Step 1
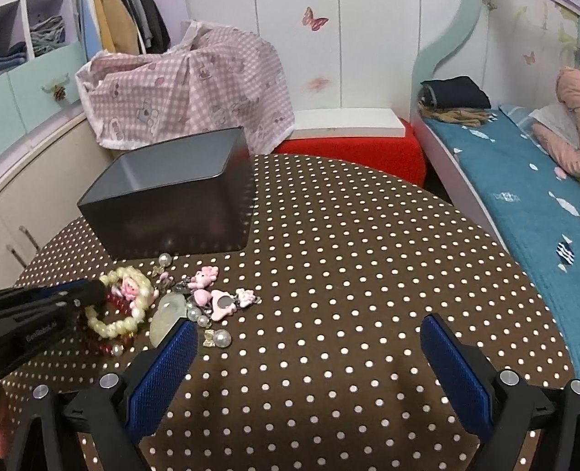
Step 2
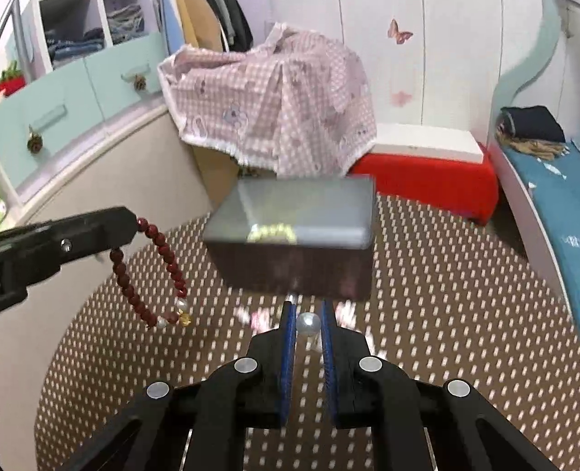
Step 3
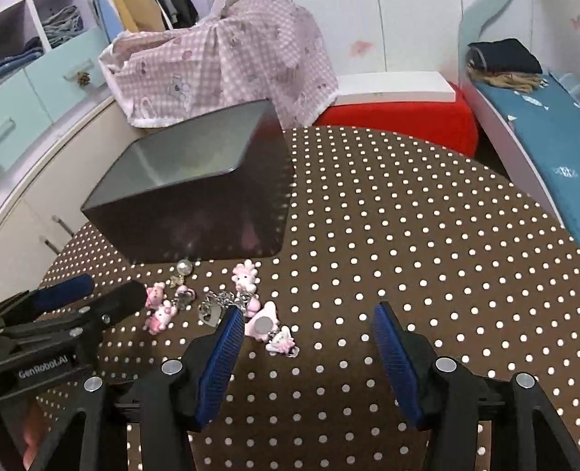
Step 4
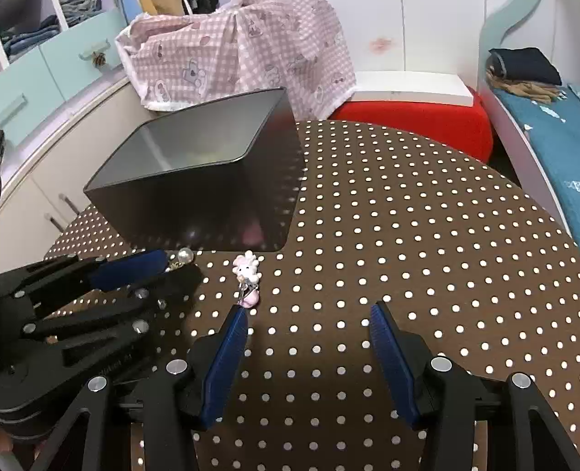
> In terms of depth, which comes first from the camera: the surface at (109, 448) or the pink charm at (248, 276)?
The surface at (109, 448)
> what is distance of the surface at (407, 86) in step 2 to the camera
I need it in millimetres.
1203 millimetres
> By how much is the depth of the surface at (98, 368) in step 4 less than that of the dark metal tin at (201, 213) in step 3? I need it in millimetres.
82 millimetres
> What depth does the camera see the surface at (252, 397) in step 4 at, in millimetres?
120 millimetres
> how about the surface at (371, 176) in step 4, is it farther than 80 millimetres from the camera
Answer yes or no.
Yes
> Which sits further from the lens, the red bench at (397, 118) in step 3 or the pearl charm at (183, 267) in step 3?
The red bench
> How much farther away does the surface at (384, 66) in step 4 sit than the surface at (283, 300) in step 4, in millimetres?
1018 millimetres
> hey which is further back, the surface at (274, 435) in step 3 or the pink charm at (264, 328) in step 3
The pink charm at (264, 328) in step 3
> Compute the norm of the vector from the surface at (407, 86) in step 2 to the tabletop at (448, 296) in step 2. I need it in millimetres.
1352 millimetres
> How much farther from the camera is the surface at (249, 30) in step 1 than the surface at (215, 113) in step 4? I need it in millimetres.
961 millimetres
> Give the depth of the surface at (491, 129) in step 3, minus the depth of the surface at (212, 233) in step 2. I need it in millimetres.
595 millimetres
